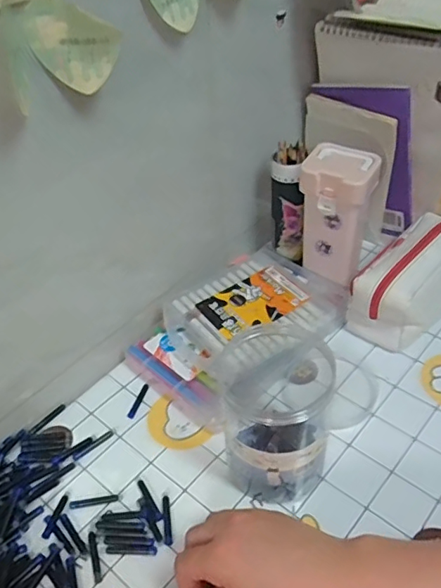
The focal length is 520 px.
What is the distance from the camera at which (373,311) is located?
61.8 cm

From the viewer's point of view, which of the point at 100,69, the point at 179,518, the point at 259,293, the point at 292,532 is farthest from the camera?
the point at 259,293

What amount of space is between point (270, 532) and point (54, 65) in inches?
15.53

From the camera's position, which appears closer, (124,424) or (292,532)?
(292,532)

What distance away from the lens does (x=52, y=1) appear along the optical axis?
39.0 centimetres

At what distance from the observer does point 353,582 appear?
0.35 meters

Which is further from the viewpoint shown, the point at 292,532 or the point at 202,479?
the point at 202,479

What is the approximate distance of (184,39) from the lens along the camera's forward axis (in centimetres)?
51.7

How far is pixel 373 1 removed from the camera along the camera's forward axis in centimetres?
64.9

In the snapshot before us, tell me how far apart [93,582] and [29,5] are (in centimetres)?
46.6

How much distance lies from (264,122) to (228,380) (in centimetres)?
35.1

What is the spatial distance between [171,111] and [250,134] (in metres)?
0.15

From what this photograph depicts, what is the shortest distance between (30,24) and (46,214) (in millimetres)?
187

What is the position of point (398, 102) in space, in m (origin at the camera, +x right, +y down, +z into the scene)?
(0.216, -0.231, 0.649)

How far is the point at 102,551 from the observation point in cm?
46.9

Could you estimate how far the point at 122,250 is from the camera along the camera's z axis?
0.62 m

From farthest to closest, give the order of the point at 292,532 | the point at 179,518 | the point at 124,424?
the point at 124,424, the point at 179,518, the point at 292,532

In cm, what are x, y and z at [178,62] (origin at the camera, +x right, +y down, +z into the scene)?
(-4.2, -23.0, 53.9)

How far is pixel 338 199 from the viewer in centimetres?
62.3

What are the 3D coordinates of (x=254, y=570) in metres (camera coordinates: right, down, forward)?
(0.024, 0.197, 0.361)

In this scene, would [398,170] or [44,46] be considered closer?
[44,46]

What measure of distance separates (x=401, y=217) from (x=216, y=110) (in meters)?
0.30

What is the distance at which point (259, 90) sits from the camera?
2.187ft
